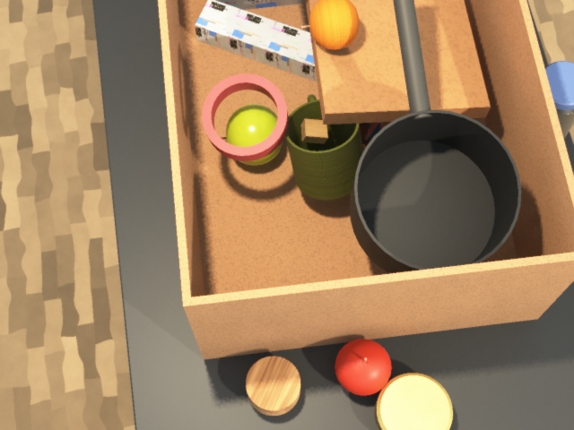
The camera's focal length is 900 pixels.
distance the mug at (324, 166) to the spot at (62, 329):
943 mm
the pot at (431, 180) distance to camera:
1013 mm
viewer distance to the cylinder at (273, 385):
1014 mm
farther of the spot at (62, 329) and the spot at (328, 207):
the spot at (62, 329)
